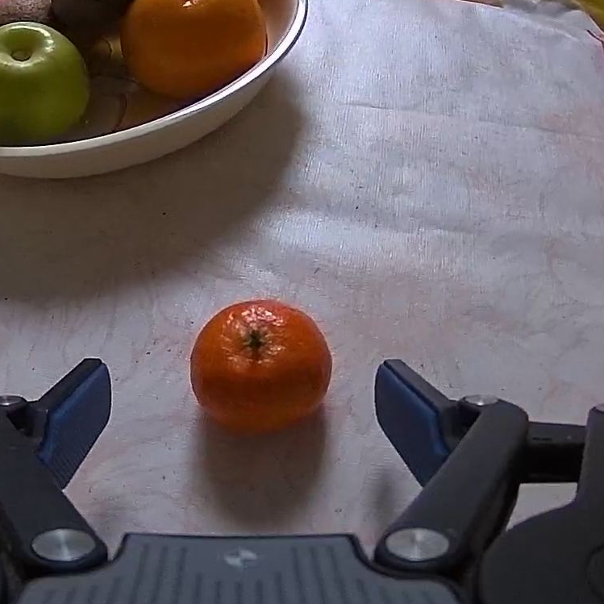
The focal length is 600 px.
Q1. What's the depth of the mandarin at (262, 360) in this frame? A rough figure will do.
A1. It's roughly 6 inches from the lens.

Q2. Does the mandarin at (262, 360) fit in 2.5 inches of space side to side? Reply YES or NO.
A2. YES.

